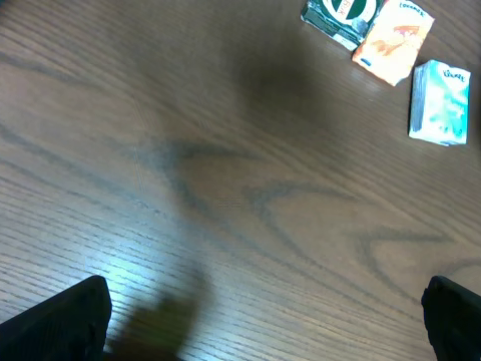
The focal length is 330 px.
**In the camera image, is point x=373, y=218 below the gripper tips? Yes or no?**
No.

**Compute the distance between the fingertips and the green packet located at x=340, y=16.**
Close to 275mm.

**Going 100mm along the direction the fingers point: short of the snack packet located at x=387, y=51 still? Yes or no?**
yes

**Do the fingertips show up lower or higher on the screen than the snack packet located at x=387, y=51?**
In the picture, the fingertips appear lower than the snack packet located at x=387, y=51.

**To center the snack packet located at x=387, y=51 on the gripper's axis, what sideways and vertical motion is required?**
Adjust 115mm right and 48mm up.

